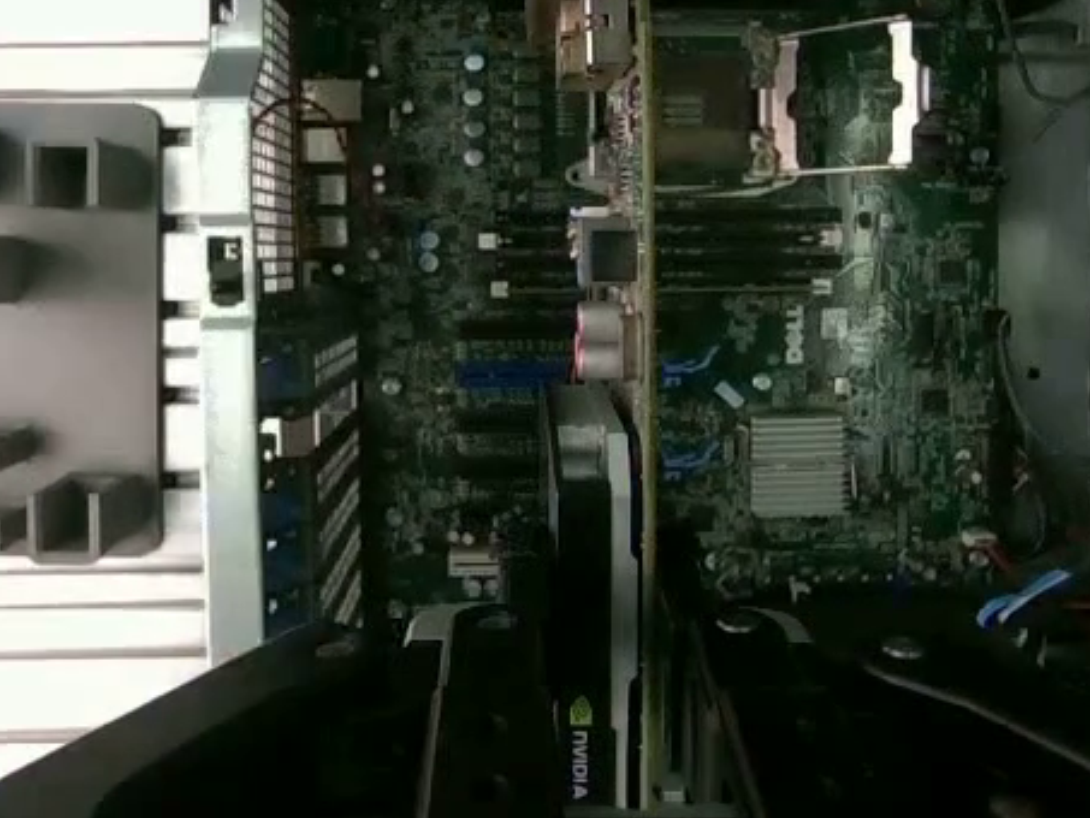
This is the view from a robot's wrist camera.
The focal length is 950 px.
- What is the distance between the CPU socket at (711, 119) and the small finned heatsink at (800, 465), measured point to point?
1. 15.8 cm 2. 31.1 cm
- 1
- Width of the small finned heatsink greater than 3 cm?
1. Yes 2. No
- 1
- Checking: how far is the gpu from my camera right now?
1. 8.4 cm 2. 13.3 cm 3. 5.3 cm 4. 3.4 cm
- 2
